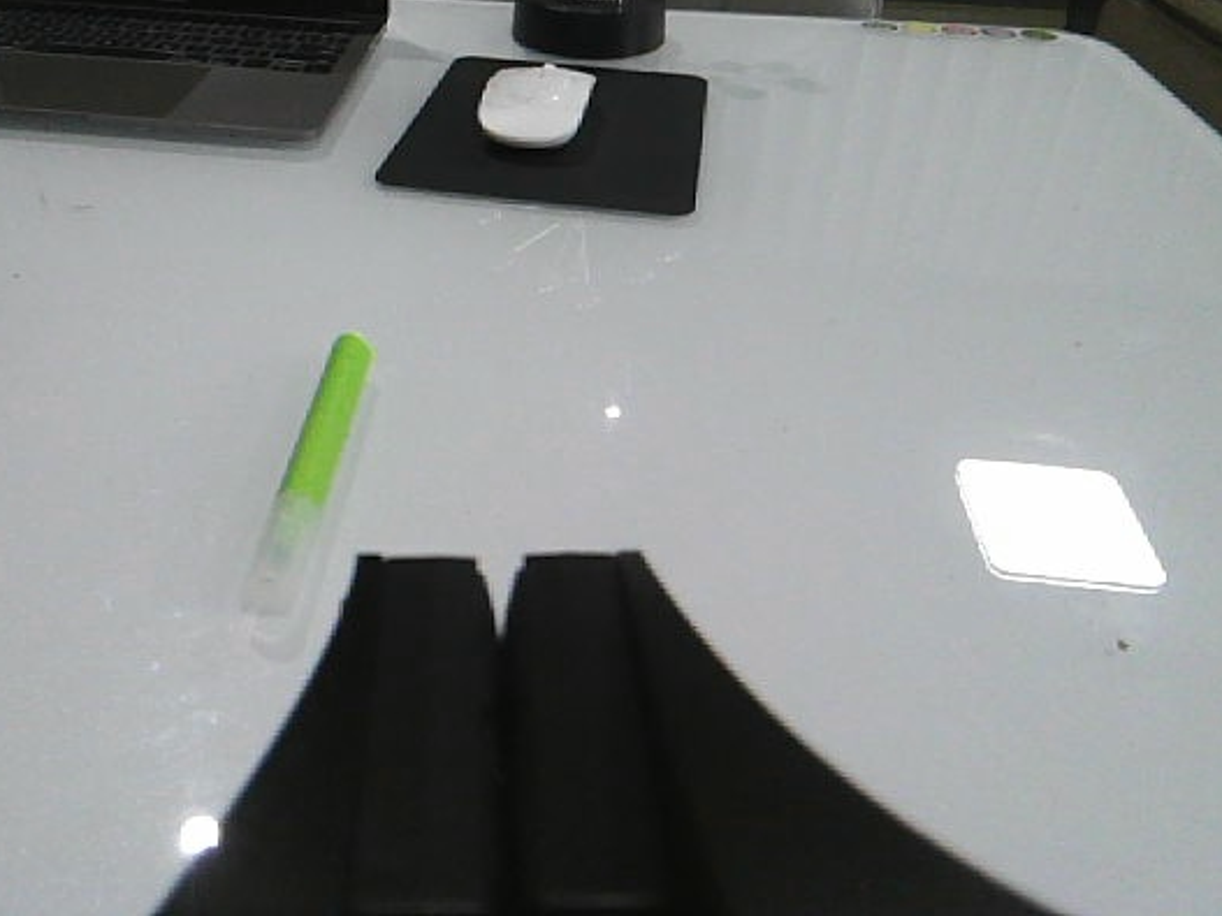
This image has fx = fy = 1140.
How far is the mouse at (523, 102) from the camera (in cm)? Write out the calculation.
Physical size: about 5.7 cm
Opposite edges: (484, 93), (581, 117)
Apparent size = sqrt((581 - 484)^2 + (117 - 93)^2) = 100 px
Depth = focal length * physical size / apparent size = 1140 * 5.7 / 100 = 65.0 cm
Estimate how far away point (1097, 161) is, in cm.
63.7
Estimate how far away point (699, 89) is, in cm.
71.1
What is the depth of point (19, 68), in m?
0.687
